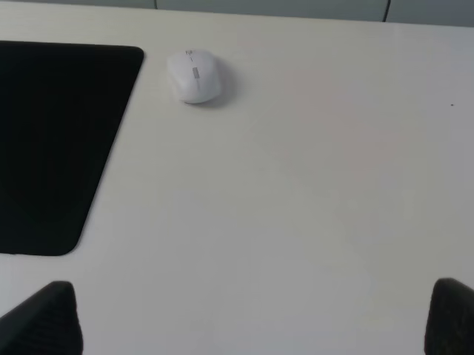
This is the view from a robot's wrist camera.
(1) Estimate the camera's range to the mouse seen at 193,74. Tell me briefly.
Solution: Looking through the camera, the mouse seen at 193,74 is about 20.7 in away.
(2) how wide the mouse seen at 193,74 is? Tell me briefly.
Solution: From the image, the width of the mouse seen at 193,74 is estimated at 2.3 in.
